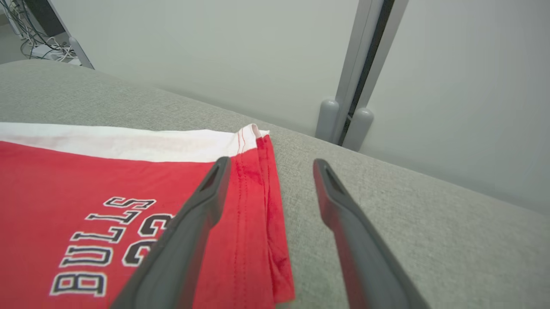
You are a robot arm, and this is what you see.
<question>The point at (267, 97) — depth (centimetres)? A rough figure will do. Digits only.</question>
<answer>51</answer>
<question>The point at (180, 43) or the point at (54, 78), farther from camera?</question>
<answer>point at (180, 43)</answer>
<question>Compare the depth of the point at (401, 245) and the point at (264, 16). Which is farther?</question>
<answer>point at (264, 16)</answer>
<question>Could you tell me how far apart the point at (267, 97) and the point at (54, 78) really are (centimetres)? A rough figure will do. Digits only.</question>
<answer>37</answer>
<question>Say the depth of the point at (361, 145). I need it in centimetres. A rough figure will do. Digits only.</question>
<answer>49</answer>
<question>what is distance of the point at (298, 50) to the camera
I need it in centimetres. A rough figure will do. Digits only.</question>
<answer>40</answer>
